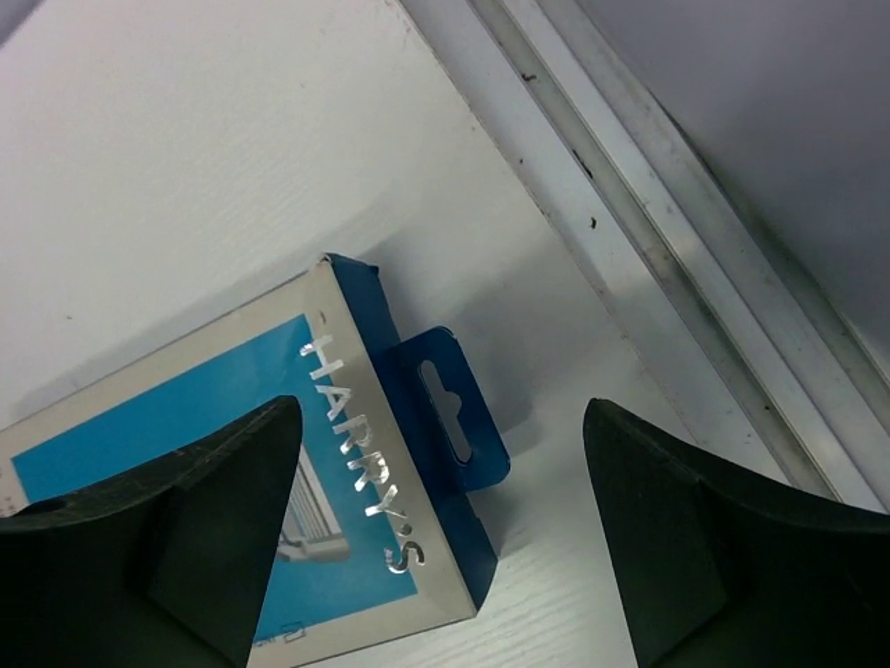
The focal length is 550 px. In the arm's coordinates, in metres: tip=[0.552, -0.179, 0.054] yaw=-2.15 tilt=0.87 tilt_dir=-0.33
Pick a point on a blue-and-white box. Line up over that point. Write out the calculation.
Blue-and-white box: pixel (387, 555)
Going straight down, the gripper lands at: (447, 392)
Offset right in the picture ≈ -0.014 m
Offset up in the picture ≈ -0.048 m
Picture right, in the arm's axes = (cos(yaw), sin(yaw)) = (cos(-2.15), sin(-2.15)) = (-0.547, -0.837)
Picture up, in the arm's axes = (-sin(yaw), cos(yaw)) = (0.837, -0.547)
Move = offset right × picture right + offset up × picture up = -0.014 × (-0.547, -0.837) + (-0.048) × (0.837, -0.547) = (-0.033, 0.038) m
Goal = tip + move = (0.552, -0.179) + (-0.033, 0.038) = (0.519, -0.141) m
Length of the move = √((-0.033)² + 0.038²) = 0.050 m
Lined up before the move (within 0.02 m)? 0.050 ≥ 0.02, so no
